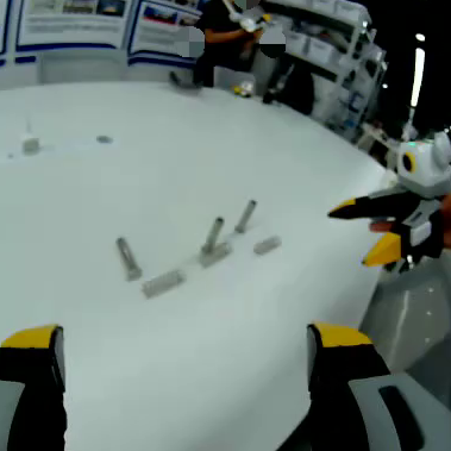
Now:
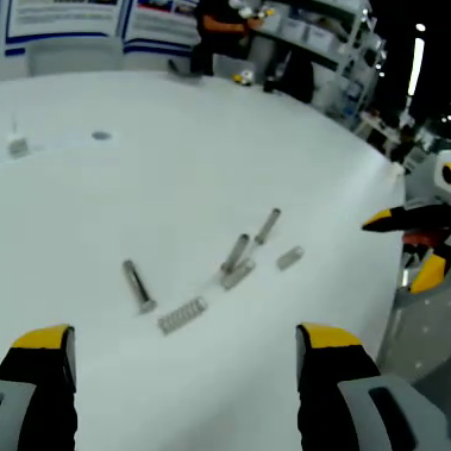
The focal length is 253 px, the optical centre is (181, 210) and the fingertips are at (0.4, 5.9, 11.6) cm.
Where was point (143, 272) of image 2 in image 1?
[132, 247]
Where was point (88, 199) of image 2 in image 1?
[90, 190]
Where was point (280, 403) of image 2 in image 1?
[254, 371]
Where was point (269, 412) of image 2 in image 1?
[244, 378]
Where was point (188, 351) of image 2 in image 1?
[167, 313]
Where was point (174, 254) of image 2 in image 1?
[160, 235]
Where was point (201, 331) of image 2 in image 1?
[180, 299]
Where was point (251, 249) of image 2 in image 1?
[230, 235]
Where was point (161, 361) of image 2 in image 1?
[143, 322]
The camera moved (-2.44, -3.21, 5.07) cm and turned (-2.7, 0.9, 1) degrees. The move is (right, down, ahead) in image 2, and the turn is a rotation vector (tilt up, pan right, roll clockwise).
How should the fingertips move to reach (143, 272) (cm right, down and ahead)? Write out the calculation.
In image 1: (132, 247)
Lens distortion: small
With the camera's turn undone = (132, 247) rotated by (2.7, -0.9, -1) degrees = (129, 236)
Shift in y = 236 − 272 = -36 px
Pixels from centre = 236 − 210 = 26 px
Depth = (focal length × move down − pixels from centre × move ahead) / shift = (253 × (-3.21) − 26 × 5.07) / (-36) = (-812.13 − 131.82) / (-36) = -943.95 / (-36) = 26.2 cm
Right of the camera ≈ -4.1 cm
Down from the camera ≈ 6.6 cm
From the fingertips = (right, down, depth) − fingertips = (-4.1, 6.6, 26.2) − (0.4, 5.9, 11.6) = (-4.5, 0.7, 14.6) cm
Between the fingers? no
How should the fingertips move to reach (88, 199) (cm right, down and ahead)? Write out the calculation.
In image 1: (90, 190)
Lens distortion: small
With the camera's turn undone = (90, 190) rotated by (2.7, -0.9, -1) degrees = (85, 179)
Shift in y = 179 − 199 = -20 px
Pixels from centre = 179 − 210 = -31 px
Depth = (focal length × move down − pixels from centre × move ahead) / shift = (253 × (-3.21) − (-31) × 5.07) / (-20) = (-812.13 − (-157.17)) / (-20) = -654.96 / (-20) = 32.7 cm
Right of the camera ≈ -12.7 cm
Down from the camera ≈ -1.5 cm
From the fingertips = (right, down, depth) − fingertips = (-12.7, -1.5, 32.7) − (0.4, 5.9, 11.6) = (-13.1, -7.4, 21.1) cm
Between the fingers? no
